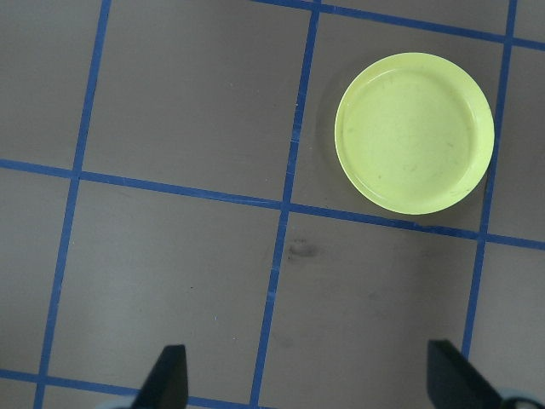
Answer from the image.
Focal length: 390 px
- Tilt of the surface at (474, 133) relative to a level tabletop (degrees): 26°
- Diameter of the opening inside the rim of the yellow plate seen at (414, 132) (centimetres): 17.3 cm
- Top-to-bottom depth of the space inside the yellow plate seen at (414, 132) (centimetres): 1.4 cm
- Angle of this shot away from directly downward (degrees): 1°
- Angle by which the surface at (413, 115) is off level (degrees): 1°
